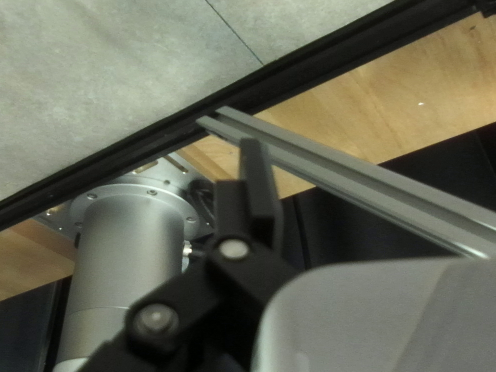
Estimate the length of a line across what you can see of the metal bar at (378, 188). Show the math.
Physical size ≈ 2.2 cm
Endpoints: (370, 211), (386, 168)
Size in pixels = √((386 − 370)² + (211 − 168)²) = 46 px
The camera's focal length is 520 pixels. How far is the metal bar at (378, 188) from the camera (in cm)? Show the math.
Distance = focal length × physical size / size in pixels = 520 × 2.2 / 46 = 24.9 cm
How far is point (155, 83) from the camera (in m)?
0.371
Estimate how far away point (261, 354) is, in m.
0.073
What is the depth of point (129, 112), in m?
0.397
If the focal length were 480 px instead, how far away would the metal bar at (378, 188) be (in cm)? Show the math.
Distance = focal length × physical size / size in pixels = 480 × 2.2 / 46 = 23.0 cm
